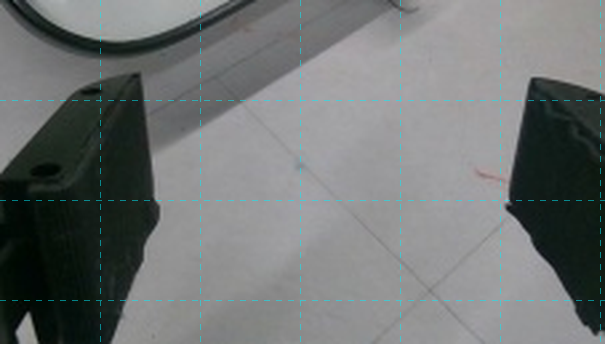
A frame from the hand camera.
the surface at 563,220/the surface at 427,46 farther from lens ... The surface at 427,46
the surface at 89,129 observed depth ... 3.3 inches
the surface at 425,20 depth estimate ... 8.1 inches
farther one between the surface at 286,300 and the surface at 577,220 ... The surface at 286,300
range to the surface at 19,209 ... 2.9 inches
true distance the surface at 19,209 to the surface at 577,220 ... 3.2 inches
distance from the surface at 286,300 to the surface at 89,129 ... 3.1 inches
